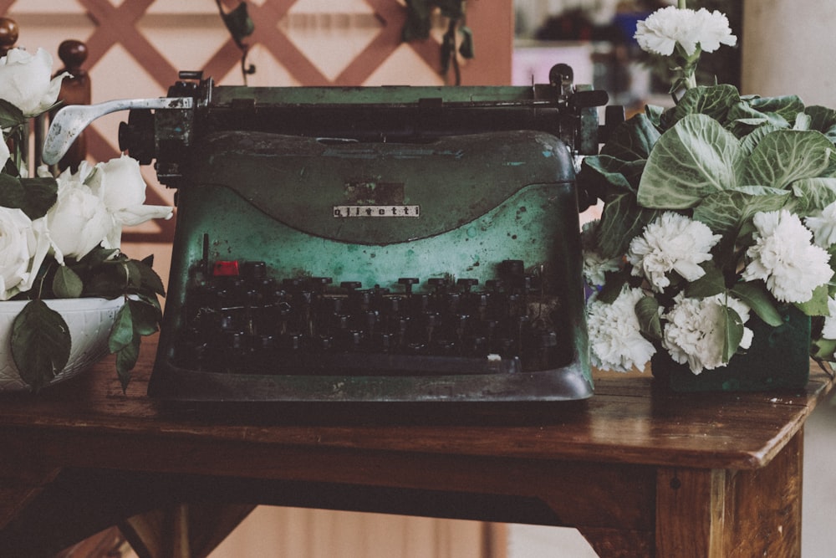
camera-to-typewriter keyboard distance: 97.7 cm
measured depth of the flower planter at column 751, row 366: 105.0 cm
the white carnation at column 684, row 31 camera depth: 108.1 cm
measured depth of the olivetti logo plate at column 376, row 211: 104.6 cm
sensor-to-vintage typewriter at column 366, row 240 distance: 104.5 cm
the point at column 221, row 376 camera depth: 95.5 cm
